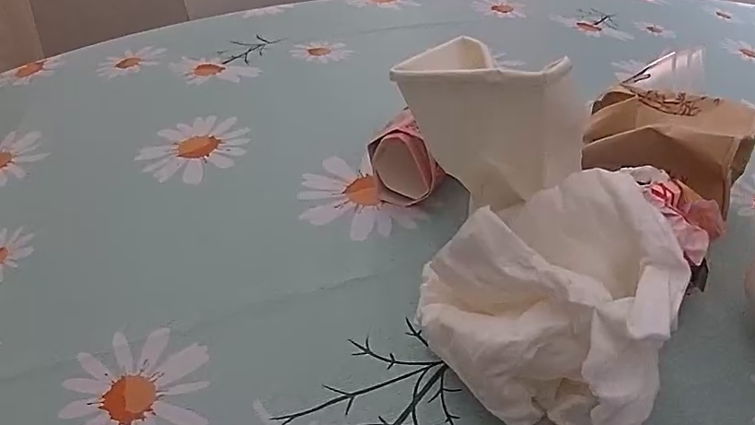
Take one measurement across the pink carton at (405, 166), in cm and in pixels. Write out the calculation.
True span ≈ 3.3 cm
Edges: (382, 131), (427, 197)
Span in pixels = √((427 − 382)² + (197 − 131)²) = 80 px
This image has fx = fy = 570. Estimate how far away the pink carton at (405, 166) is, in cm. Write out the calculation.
Distance from the camera = focal length × true span / span in pixels = 570 × 3.3 / 80 = 23.5 cm
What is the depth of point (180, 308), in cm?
18.6
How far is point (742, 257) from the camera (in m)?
0.239
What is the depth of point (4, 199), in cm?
21.8
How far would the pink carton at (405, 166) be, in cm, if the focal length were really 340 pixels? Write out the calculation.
Distance from the camera = focal length × true span / span in pixels = 340 × 3.3 / 80 = 14.0 cm
